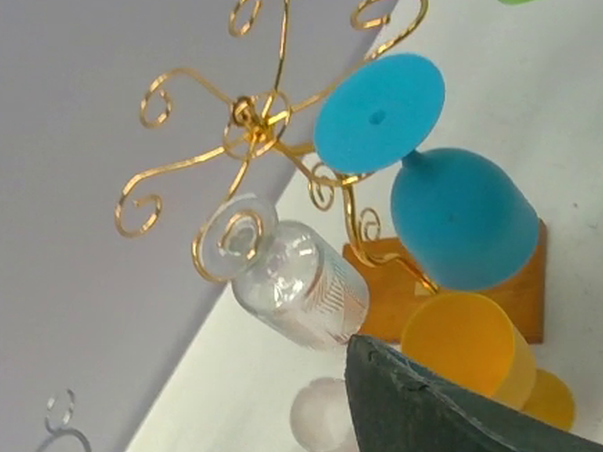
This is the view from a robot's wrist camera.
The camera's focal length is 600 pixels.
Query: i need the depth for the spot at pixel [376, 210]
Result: 758 mm
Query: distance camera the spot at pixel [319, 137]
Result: 359 mm
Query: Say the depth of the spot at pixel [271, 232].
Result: 356 mm
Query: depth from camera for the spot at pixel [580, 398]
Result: 543 mm
